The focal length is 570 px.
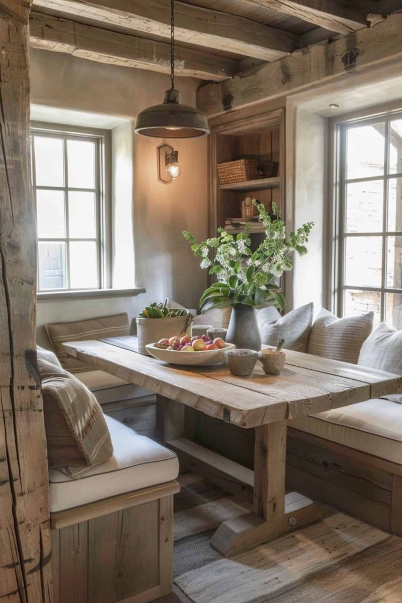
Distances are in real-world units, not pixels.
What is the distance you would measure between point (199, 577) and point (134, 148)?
120 inches

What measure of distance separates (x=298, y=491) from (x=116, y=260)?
2314 millimetres

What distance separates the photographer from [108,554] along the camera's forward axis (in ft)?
6.32

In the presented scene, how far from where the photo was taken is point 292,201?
156 inches

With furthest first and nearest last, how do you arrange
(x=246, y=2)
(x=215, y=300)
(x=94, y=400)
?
(x=246, y=2), (x=215, y=300), (x=94, y=400)

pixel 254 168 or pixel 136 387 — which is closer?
pixel 136 387

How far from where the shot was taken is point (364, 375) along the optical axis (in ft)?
8.13

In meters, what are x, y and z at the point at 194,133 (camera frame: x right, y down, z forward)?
(-0.04, -0.91, 3.09)

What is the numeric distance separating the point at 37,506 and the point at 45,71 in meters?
3.02

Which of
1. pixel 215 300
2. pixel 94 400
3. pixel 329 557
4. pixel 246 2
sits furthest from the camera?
pixel 246 2

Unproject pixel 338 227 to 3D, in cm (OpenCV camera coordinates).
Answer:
(101, -54, 414)

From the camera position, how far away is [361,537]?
248 cm

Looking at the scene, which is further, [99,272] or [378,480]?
[99,272]

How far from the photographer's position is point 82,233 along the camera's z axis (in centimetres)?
438

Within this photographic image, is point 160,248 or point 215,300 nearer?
point 215,300

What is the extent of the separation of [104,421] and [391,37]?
8.72 ft

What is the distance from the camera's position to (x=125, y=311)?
4.30 metres

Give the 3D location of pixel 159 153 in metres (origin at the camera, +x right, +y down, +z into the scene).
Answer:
(-0.32, -1.14, 4.39)

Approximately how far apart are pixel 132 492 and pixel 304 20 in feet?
9.92

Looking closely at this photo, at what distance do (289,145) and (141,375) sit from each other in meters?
2.20

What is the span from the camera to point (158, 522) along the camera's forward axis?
2.03 m

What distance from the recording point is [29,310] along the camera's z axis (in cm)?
172

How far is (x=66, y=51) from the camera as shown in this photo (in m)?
3.76
